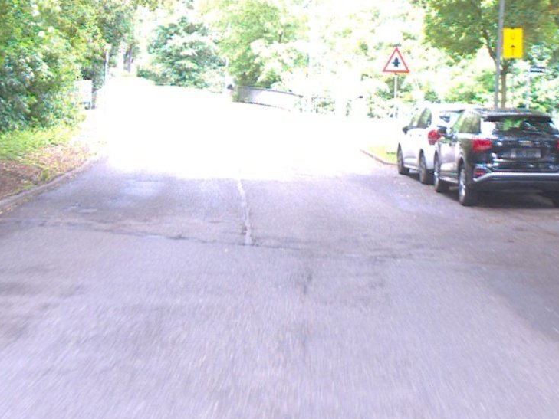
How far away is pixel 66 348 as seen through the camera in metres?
8.13

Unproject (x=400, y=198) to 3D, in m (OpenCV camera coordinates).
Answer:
(2.06, -0.19, 21.05)

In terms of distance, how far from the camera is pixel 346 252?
1380 centimetres

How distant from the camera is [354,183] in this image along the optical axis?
2406 cm

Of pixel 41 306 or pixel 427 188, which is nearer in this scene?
pixel 41 306

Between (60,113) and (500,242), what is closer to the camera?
(500,242)

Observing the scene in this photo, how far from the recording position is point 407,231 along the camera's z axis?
15.6 metres

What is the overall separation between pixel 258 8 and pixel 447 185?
5546 centimetres

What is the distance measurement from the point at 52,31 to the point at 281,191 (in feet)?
41.5

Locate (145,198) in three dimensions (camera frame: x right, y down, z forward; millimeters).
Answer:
(-2154, -188, 20441)

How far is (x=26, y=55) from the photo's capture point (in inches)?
1197

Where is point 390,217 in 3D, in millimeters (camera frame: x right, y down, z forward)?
(1585, 111, 17626)

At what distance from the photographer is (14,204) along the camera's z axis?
59.2 ft

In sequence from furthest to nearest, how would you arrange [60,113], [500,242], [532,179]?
[60,113] → [532,179] → [500,242]

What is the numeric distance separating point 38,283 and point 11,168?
13525 mm

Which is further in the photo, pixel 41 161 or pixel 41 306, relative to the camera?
pixel 41 161

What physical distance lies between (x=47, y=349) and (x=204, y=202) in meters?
11.7

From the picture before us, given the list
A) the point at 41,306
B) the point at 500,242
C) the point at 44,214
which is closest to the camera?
the point at 41,306

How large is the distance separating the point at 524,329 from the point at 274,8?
66.3 meters

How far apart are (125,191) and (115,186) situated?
124cm

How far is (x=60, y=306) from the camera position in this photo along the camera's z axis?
9.88 metres

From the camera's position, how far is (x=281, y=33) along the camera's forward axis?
73.8 metres

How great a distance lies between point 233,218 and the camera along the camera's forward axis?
1731 cm
